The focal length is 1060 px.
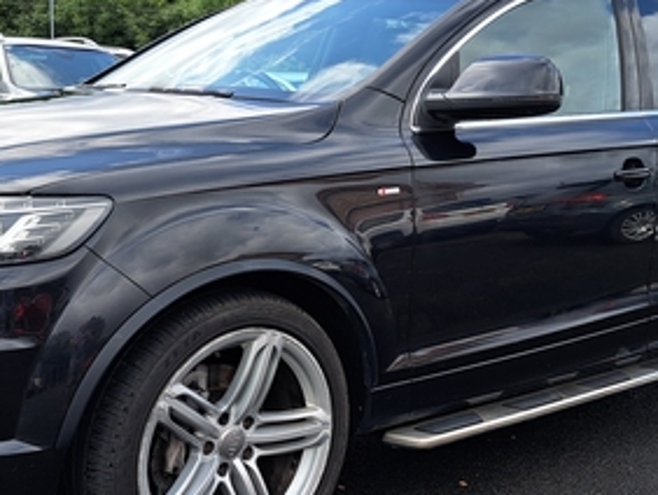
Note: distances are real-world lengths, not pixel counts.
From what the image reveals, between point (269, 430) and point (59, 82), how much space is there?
8.07 metres

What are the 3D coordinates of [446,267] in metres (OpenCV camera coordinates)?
(0.35, 0.06, 3.18)

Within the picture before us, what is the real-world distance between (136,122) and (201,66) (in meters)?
0.96

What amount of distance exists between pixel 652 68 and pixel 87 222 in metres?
2.49

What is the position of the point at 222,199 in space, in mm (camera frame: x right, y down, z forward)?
(-273, -122, 2705)

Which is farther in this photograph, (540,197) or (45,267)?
(540,197)

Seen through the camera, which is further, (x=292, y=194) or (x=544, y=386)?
(x=544, y=386)

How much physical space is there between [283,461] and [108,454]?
666mm

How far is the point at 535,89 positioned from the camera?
10.3ft

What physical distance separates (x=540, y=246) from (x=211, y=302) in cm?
125

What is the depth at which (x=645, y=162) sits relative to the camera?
12.6ft

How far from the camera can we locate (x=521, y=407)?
11.4 feet

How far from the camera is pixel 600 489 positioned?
370 cm

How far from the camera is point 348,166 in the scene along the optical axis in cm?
298

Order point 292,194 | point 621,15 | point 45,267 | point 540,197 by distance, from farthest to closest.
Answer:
point 621,15
point 540,197
point 292,194
point 45,267

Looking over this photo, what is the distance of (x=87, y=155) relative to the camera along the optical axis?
8.62ft

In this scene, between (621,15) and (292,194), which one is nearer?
(292,194)

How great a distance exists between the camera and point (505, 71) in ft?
10.3

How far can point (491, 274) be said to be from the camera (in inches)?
130

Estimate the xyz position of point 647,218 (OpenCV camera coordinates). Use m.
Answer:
(1.14, -0.10, 3.85)

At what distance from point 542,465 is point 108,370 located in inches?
78.4

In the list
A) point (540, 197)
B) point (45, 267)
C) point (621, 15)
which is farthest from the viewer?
point (621, 15)

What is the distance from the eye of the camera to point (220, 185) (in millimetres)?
2714
